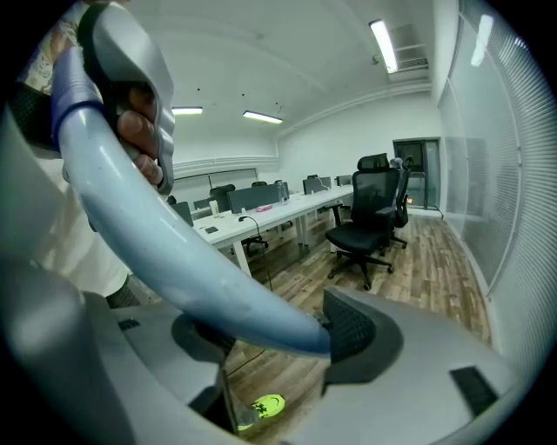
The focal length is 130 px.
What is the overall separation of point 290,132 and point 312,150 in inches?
47.63

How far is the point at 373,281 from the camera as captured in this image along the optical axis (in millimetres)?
1116

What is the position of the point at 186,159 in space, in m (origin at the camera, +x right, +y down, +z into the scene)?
(-2.715, -1.817, 3.095)

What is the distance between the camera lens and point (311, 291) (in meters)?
1.206

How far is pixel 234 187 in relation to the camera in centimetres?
242.5

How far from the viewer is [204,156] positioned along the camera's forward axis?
337.8cm

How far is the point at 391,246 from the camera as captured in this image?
5.188 feet

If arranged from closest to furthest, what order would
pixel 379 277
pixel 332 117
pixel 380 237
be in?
pixel 380 237
pixel 379 277
pixel 332 117

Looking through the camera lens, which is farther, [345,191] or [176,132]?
[176,132]

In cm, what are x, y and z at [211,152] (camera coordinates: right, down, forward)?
(-214.2, -214.6, 347.1)

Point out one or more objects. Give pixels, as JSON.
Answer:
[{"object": "yellow-green shoe", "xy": [262, 408]}, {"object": "pale pole", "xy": [175, 253]}]

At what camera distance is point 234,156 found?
152.03 inches

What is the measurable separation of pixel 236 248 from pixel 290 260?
116.0 cm

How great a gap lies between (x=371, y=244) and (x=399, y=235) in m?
1.542

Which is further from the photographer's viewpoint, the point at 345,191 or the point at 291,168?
the point at 291,168

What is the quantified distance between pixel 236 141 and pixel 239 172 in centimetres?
117.7

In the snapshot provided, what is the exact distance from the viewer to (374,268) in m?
1.274

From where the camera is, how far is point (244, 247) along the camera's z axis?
2.467 metres
